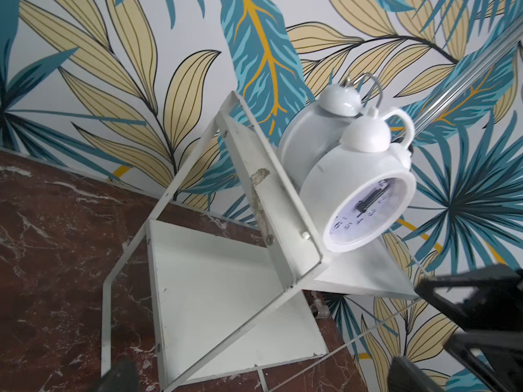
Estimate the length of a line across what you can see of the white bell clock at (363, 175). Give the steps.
True span ≈ 12.7 cm
Edges: (321, 94), (390, 225)
Span in the image = √((390 − 321)² + (225 − 94)²) = 148 px
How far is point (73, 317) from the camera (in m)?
0.38
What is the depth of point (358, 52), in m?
0.62
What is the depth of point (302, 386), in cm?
58.7
